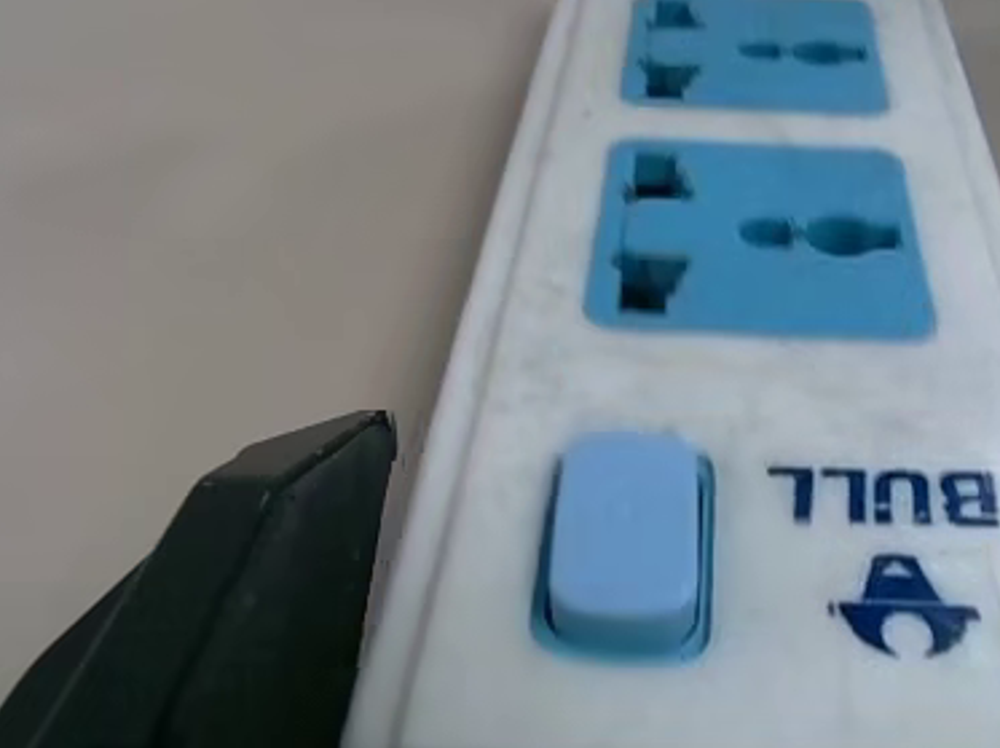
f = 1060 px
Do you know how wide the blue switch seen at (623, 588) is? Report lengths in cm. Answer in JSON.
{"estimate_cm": 1.1}
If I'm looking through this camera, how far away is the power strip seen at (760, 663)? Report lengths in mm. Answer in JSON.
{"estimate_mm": 72}
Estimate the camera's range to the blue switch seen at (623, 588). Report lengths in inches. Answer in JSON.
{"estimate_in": 2.9}
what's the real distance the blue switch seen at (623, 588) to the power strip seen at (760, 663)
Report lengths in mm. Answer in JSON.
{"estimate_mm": 11}
